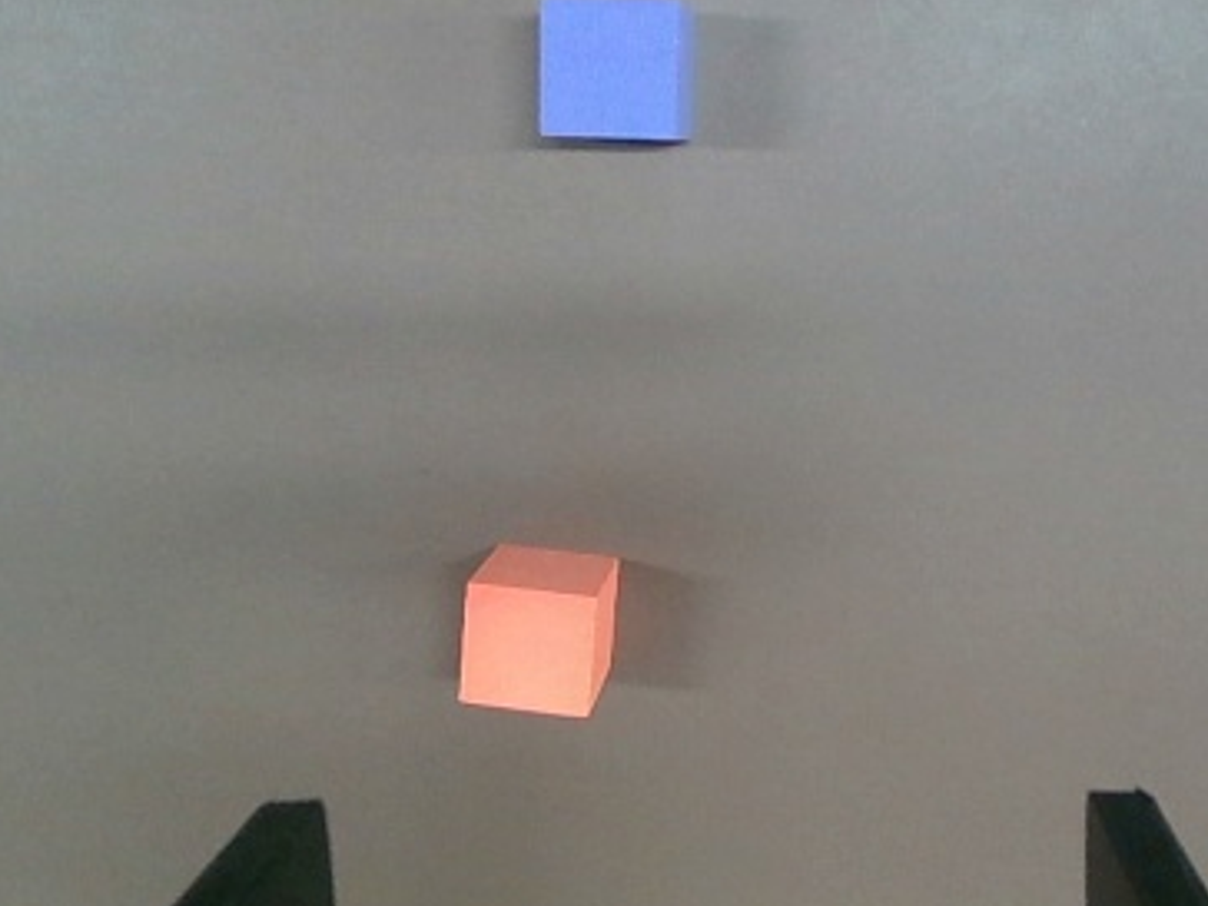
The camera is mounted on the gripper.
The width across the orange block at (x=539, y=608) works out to 68 millimeters.
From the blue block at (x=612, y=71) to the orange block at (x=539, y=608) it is 247 millimeters.
